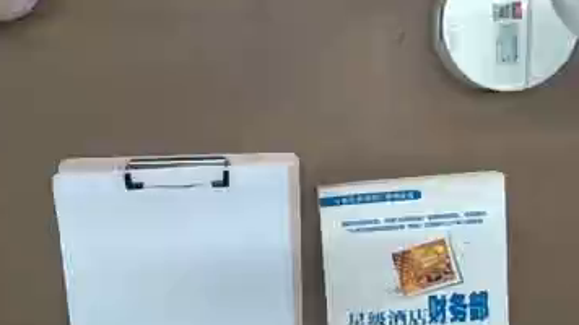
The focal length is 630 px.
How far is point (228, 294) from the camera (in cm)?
59.8
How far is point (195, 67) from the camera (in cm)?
57.0
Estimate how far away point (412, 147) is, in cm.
58.1
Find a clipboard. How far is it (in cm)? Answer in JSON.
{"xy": [179, 246], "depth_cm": 58.8}
